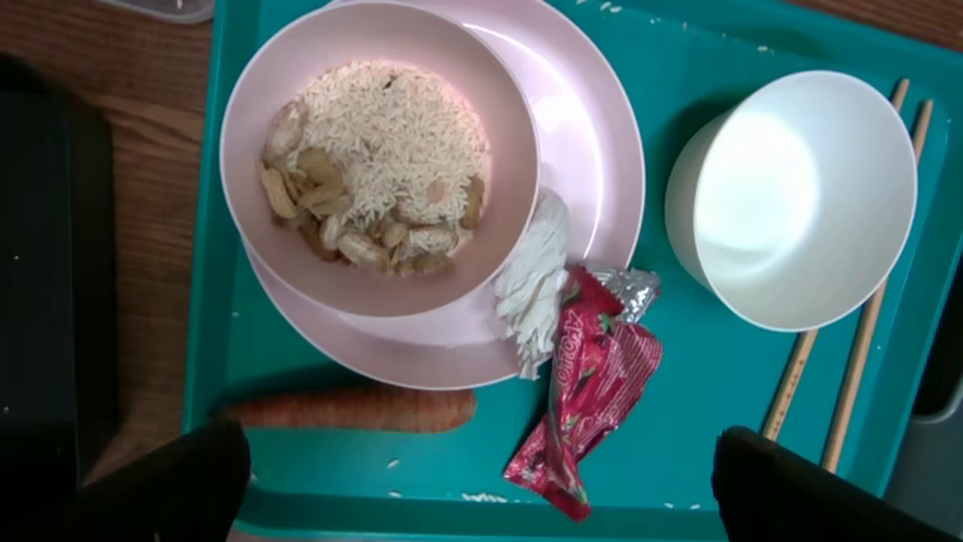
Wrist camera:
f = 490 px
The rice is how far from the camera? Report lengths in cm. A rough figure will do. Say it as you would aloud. twenty-one centimetres
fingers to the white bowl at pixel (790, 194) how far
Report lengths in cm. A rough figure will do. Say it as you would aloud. twenty-six centimetres
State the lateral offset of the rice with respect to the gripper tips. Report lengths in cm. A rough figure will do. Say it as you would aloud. four centimetres to the left
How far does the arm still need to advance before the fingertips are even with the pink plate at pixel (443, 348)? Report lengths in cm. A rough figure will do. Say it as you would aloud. fourteen centimetres
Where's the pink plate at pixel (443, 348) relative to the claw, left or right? left
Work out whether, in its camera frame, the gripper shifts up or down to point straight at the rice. up
